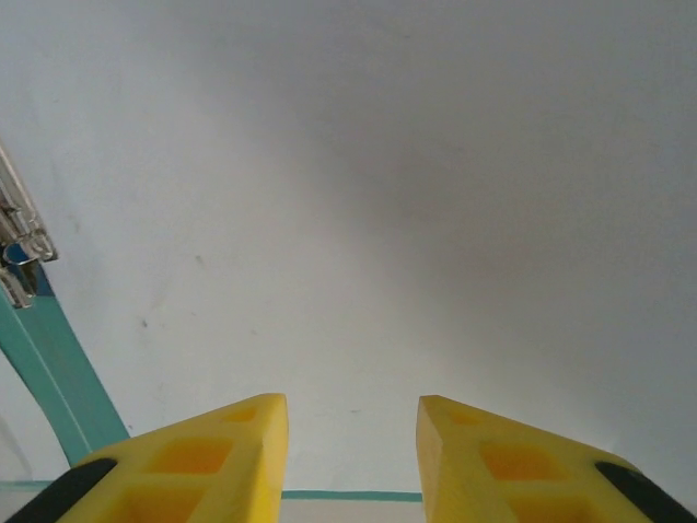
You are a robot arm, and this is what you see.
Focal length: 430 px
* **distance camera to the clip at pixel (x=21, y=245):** 16.4 cm
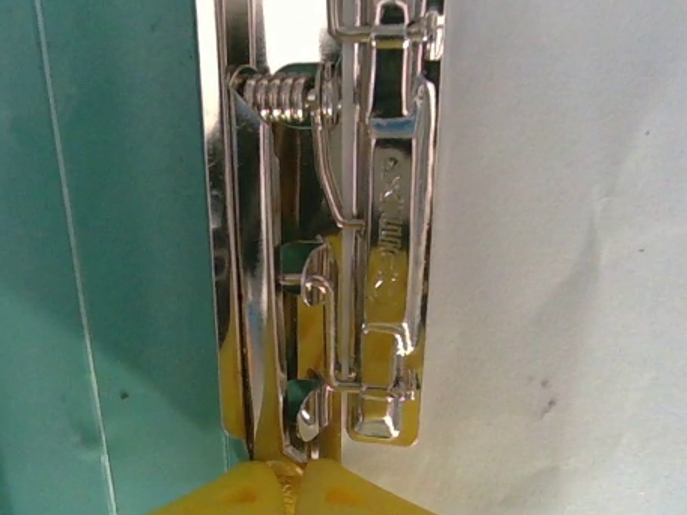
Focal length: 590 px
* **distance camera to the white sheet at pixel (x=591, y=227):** 8.5 cm
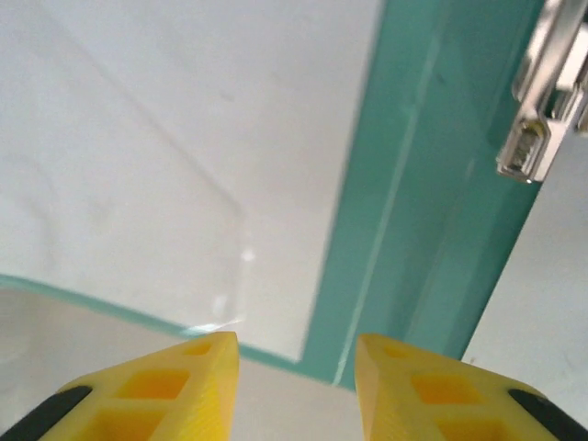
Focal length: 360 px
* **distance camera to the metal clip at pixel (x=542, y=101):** 9.7 cm
